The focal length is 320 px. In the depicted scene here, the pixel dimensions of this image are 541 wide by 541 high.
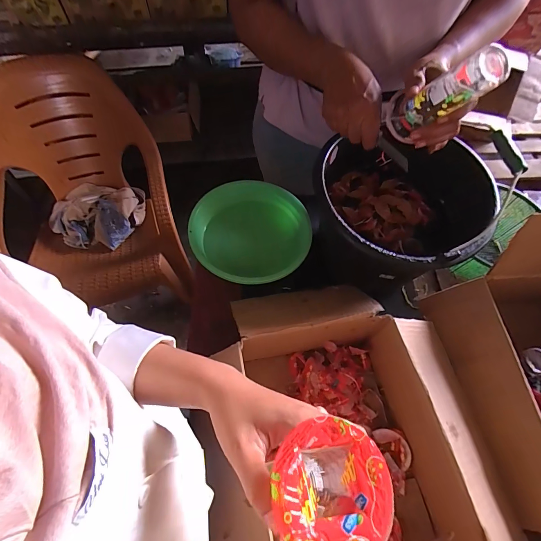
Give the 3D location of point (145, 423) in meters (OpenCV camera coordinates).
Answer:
(-0.097, 0.118, 0.249)

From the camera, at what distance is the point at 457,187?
57.1 cm

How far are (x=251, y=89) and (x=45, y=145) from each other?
75.6cm

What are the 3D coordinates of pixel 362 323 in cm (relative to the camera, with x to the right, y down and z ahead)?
(14.3, 8.1, 51.3)

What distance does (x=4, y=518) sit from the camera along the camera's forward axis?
0.131m

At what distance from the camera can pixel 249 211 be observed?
674 mm

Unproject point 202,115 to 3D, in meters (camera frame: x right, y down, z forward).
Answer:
(-0.286, -0.651, 1.320)

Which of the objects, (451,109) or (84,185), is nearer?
(451,109)

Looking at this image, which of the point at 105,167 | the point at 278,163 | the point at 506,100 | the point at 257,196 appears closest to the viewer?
the point at 257,196

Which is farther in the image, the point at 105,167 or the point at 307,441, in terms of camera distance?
the point at 105,167

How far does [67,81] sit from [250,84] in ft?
1.973

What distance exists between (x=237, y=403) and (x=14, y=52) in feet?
4.023

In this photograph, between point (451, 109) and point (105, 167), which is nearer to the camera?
point (451, 109)

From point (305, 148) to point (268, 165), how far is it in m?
0.119

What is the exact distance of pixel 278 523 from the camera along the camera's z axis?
0.564ft

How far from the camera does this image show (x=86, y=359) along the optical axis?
226mm

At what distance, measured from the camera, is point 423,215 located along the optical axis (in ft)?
1.902

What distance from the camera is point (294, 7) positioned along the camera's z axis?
554mm

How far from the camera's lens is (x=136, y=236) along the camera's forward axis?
1136 mm

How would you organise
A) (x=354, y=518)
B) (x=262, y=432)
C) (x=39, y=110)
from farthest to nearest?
(x=39, y=110) > (x=262, y=432) > (x=354, y=518)

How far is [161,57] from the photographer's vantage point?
2057 millimetres

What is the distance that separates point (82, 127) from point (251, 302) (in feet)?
3.171

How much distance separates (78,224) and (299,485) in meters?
1.164
